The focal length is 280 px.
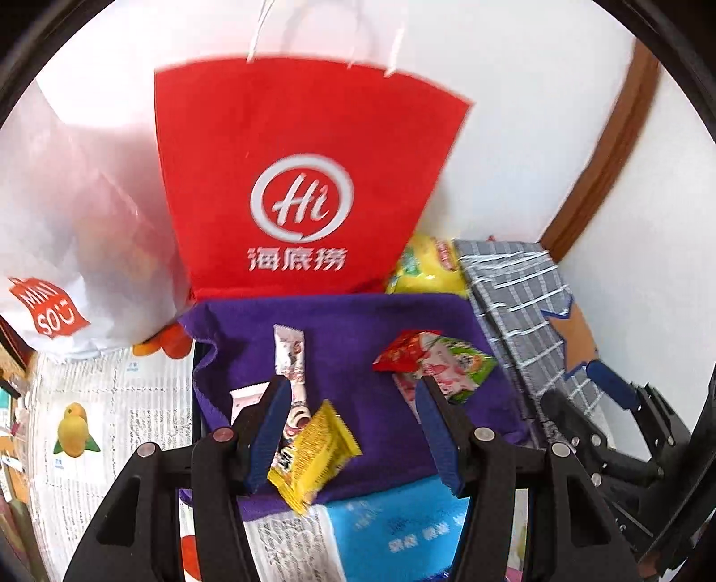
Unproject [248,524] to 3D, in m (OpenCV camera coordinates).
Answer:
(-0.093, 0.188, 0.175)

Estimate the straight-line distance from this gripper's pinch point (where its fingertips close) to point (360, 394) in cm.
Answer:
15.7

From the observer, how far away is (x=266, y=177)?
18.3 centimetres

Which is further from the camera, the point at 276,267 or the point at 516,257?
the point at 516,257

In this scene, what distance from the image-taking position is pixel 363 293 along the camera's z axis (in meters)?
0.322

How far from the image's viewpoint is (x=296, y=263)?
26.5 cm

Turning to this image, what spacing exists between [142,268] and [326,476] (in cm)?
25.0

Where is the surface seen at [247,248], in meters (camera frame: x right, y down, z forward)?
(-0.097, -0.058, 0.235)

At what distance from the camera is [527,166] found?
0.353m

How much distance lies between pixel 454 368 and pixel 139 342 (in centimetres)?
35.9

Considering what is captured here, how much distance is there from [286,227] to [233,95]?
0.124 meters

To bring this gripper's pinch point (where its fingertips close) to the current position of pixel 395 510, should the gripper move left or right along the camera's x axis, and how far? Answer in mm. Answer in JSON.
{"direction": "right", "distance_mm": 32}

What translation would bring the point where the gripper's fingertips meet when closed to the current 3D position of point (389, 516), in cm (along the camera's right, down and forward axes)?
(2.7, 11.5, 2.8)

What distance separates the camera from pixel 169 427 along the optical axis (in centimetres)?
20.9

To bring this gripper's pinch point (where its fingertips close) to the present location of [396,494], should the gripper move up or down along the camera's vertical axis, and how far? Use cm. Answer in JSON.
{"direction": "down", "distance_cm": 10.4}

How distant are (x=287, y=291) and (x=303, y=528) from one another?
241 millimetres

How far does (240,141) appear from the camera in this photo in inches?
6.01

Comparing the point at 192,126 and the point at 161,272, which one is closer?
the point at 192,126

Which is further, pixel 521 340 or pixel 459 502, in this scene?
pixel 521 340

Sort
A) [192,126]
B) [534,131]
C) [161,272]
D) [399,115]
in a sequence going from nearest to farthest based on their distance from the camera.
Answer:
[192,126]
[399,115]
[161,272]
[534,131]

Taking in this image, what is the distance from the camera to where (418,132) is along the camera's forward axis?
172 mm

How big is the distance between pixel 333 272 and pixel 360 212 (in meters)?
0.076

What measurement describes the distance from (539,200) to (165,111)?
593mm

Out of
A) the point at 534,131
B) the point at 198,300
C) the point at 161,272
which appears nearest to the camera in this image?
the point at 161,272

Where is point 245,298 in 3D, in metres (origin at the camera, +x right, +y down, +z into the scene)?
(-0.116, -0.013, 0.281)

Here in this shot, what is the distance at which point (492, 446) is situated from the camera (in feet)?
0.219

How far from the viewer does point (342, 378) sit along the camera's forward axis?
0.286 meters
